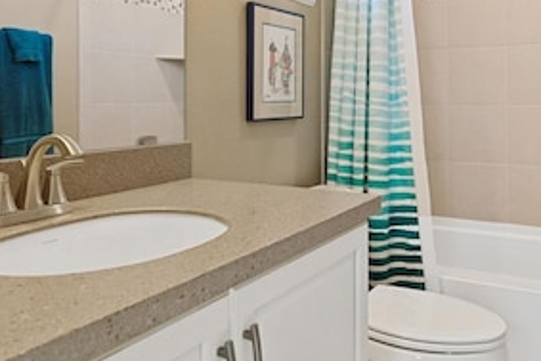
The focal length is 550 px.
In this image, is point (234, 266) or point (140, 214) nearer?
point (234, 266)

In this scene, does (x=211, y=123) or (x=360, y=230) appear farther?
(x=211, y=123)

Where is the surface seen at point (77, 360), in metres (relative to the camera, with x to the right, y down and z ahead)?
(-0.19, 0.18, 0.60)

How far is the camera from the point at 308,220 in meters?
1.04

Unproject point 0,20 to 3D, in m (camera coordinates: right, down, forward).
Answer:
(-0.54, -0.33, 1.10)

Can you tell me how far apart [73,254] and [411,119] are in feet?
4.80

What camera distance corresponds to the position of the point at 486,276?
2.24 m

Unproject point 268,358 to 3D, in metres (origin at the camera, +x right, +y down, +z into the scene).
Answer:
(0.00, 0.27, 0.92)

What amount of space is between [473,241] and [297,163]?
108 centimetres

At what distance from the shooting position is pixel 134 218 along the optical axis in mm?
1184

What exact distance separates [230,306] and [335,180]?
4.86ft

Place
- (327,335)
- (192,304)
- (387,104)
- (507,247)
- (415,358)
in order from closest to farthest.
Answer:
(192,304) < (327,335) < (415,358) < (387,104) < (507,247)

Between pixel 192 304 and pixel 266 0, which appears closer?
pixel 192 304

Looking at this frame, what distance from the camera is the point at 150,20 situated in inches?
56.8

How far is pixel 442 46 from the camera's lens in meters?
2.78

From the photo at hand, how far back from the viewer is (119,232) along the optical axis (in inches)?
45.6

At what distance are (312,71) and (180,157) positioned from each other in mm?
876

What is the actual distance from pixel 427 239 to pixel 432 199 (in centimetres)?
83

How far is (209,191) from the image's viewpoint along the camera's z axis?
1380mm

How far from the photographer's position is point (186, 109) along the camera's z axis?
160cm

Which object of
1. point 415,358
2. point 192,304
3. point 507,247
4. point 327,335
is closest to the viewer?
point 192,304

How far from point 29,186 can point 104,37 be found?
0.43 m

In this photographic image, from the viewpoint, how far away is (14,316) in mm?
621
